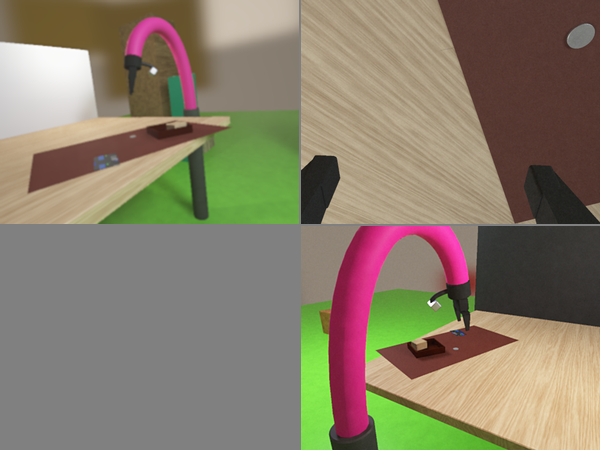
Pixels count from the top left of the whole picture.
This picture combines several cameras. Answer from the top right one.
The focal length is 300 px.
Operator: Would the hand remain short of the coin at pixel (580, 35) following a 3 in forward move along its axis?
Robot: yep
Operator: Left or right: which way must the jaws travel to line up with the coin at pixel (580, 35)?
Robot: right
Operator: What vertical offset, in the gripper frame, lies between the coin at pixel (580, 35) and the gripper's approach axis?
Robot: up: 0.2 in
